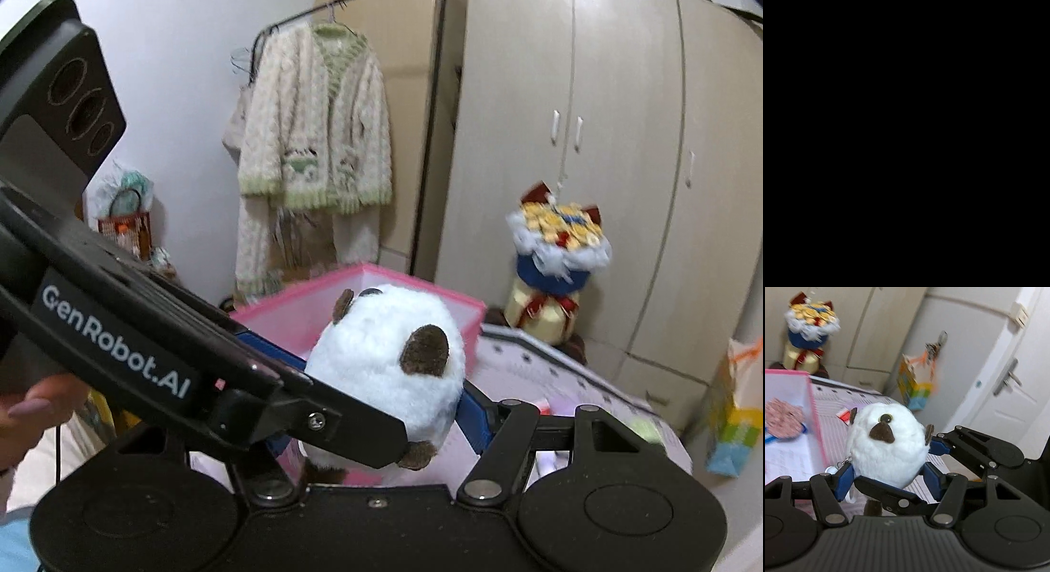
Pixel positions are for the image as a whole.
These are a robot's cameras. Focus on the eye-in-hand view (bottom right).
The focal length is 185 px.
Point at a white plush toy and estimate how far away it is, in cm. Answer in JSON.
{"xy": [888, 445], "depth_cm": 13.6}
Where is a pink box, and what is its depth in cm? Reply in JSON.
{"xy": [792, 451], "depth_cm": 34.1}
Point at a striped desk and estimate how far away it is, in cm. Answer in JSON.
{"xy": [829, 398], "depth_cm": 54.2}
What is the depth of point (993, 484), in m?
0.082
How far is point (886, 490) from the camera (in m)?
0.123
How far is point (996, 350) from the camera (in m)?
0.645
